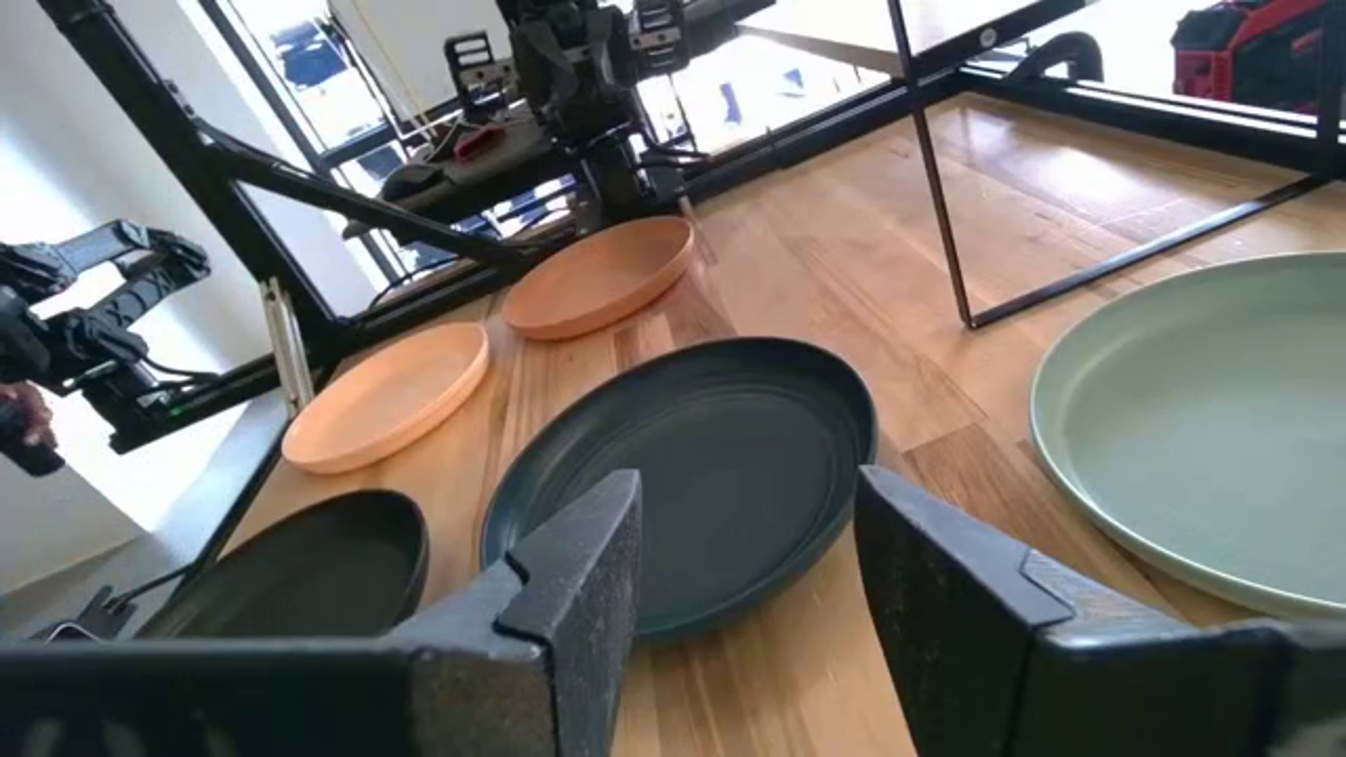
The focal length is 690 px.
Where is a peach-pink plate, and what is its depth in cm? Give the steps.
Position in the image: (404, 390)
Edges: (294, 463), (486, 335)
Span in the image = sqrt((486 - 294)^2 + (463 - 335)^2) = 231 px
Real span: about 18.3 cm
Depth = focal length * real span / span in the image = 690 * 18.3 / 231 = 54.7 cm
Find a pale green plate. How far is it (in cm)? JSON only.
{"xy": [1189, 387], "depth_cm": 28.4}
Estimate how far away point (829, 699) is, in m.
0.23
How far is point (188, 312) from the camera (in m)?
2.44
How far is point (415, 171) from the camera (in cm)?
108.9
